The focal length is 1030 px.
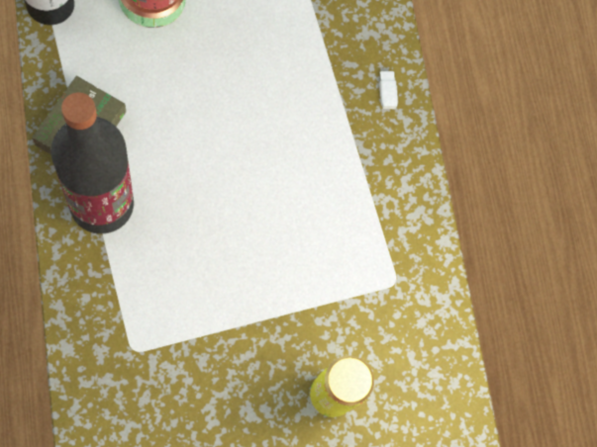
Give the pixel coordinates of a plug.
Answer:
[388,90]

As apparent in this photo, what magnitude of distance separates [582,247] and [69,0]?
1374 millimetres

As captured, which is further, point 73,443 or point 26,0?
point 26,0

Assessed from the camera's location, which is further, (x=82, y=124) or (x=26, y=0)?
(x=26, y=0)

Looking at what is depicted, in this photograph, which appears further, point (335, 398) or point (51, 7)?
point (51, 7)

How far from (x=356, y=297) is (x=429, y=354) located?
11.1 cm

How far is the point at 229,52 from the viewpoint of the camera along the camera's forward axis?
1308 mm

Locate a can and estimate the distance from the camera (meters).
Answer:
[342, 386], 1.072 meters

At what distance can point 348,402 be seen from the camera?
3.506ft

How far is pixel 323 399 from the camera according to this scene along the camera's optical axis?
111.4 cm

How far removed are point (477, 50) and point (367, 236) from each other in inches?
47.67

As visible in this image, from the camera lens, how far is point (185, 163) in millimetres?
1261

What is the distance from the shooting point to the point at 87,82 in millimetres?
1244

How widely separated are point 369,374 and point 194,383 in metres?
0.226

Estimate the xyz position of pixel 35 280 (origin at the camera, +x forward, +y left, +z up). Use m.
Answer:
(2.093, 0.533, -0.115)

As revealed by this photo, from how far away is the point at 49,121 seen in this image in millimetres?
1226

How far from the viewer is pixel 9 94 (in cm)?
219.6

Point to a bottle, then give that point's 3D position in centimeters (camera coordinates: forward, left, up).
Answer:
(92, 167), at (102.8, 20.5, 5.6)

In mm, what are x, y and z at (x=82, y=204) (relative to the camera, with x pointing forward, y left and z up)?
(1113, 233, 21)

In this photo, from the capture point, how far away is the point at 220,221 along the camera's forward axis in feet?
4.086
